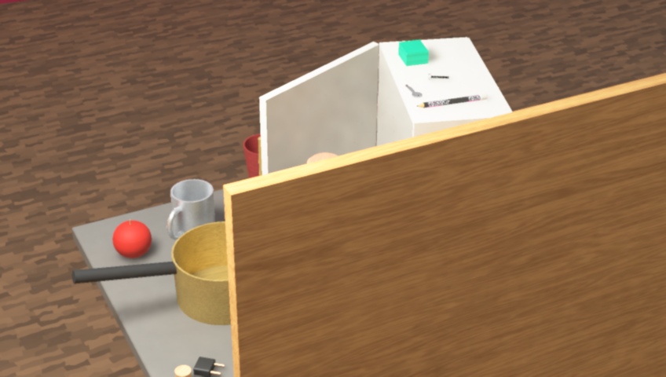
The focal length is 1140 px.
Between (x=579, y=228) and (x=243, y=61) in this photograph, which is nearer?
(x=579, y=228)

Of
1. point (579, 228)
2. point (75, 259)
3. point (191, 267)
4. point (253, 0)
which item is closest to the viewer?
point (579, 228)

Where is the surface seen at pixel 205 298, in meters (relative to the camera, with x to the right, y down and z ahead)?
(-0.210, 0.182, 1.868)

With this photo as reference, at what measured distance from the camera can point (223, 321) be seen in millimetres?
1892

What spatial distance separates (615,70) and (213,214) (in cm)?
258.1

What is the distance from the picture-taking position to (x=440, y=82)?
1.963 metres

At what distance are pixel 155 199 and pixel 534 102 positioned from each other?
1.419 metres

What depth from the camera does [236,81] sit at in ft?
13.708

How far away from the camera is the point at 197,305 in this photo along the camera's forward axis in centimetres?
188.3

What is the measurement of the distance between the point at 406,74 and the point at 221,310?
1.710 feet

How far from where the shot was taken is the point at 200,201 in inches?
80.40

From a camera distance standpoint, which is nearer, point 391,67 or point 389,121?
point 391,67

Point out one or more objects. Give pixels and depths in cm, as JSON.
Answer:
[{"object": "block", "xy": [413, 53], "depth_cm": 200.3}, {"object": "mug", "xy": [190, 206], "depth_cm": 204.3}]

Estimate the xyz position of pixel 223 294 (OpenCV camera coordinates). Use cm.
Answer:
(-17.9, 17.3, 185.9)

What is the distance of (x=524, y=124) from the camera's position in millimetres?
1280

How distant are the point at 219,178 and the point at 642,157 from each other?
7.676 ft

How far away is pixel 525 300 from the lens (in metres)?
1.435

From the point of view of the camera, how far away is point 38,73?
422.1 cm
